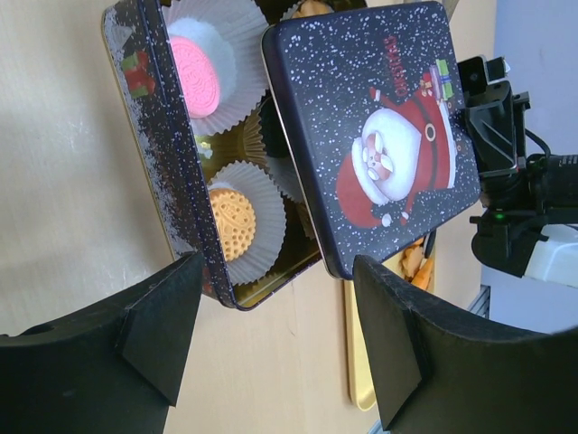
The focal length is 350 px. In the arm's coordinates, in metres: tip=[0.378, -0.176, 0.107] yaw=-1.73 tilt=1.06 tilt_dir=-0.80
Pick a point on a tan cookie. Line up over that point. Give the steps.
Tan cookie: at (236, 219)
Spot straight below the gripper: (213, 247)
Error right in the image ≈ 0.038 m
Error up in the image ≈ 0.009 m
Image right, in the arm's axes = (cos(yaw), sin(yaw)) = (cos(-1.73), sin(-1.73)) = (-0.159, -0.987)
Image up, in the arm's axes = (-sin(yaw), cos(yaw)) = (0.987, -0.159)
Move = error right * image right + error up * image up = 0.038 * (-0.159, -0.987) + 0.009 * (0.987, -0.159) = (0.003, -0.039) m
Target = tip + move = (0.378, -0.176) + (0.003, -0.039) = (0.381, -0.215) m
Distance to move = sqrt(0.003^2 + (-0.039)^2) = 0.039 m
Lined up before the move (within 0.02 m)? 0.039 >= 0.02, so no
